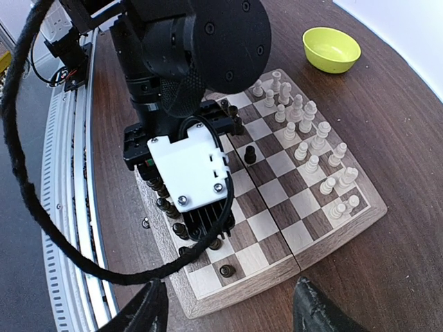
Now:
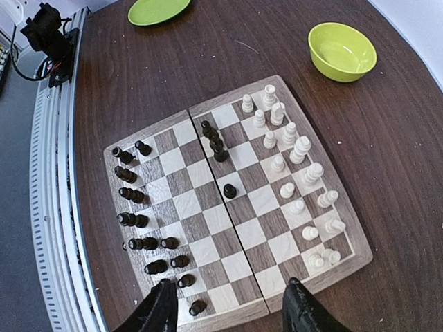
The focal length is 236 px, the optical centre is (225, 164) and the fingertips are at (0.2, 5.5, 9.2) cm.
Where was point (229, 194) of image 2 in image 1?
[249, 158]
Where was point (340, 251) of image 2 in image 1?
[357, 203]
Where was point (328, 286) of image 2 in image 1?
[352, 238]
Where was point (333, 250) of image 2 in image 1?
[350, 202]
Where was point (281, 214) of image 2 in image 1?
[298, 173]
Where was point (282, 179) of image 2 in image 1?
[294, 145]
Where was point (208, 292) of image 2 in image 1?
[236, 255]
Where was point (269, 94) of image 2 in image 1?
[276, 79]
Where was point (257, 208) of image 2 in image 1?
[276, 170]
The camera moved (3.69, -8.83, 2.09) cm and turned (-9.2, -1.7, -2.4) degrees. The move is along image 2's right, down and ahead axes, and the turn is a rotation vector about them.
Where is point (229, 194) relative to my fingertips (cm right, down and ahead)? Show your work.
In image 1: (249, 158)
Lens distortion: small
Without the rotation = (249, 158) rotated by (9.2, 1.7, 2.4) degrees = (258, 121)
Shift in y = 121 - 194 = -73 px
Pixels from centre = 121 - 164 = -43 px
Depth = (focal length · move down - pixels from centre · move ahead) / shift = (236 · (-8.83) - (-43) · 2.09) / (-73) = (-2083.88 - (-89.87)) / (-73) = -1994.01 / (-73) = 27.3 cm
Right of the camera = (x - centre x) · depth / focal length = (229 - 225) · 27.3 / 236 = 0.5 cm
Down from the camera = (y - centre y) · depth / focal length = (194 - 164) · 27.3 / 236 = 3.5 cm
Offset = (right, down, depth) - fingertips = (0.5, 3.5, 27.3) - (0.2, 5.5, 9.2) = (0.3, -2.0, 18.1) cm
Between the fingers? no
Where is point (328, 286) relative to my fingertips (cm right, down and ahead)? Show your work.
In image 1: (352, 238)
Lens distortion: too large to triangulate
Depth ≈ 23.3 cm
Right of the camera ≈ 12.2 cm
Down from the camera ≈ 14.4 cm
Offset = (right, down, depth) - fingertips = (12.2, 14.4, 23.3) - (0.2, 5.5, 9.2) = (12.0, 8.9, 14.1) cm
Between the fingers? no
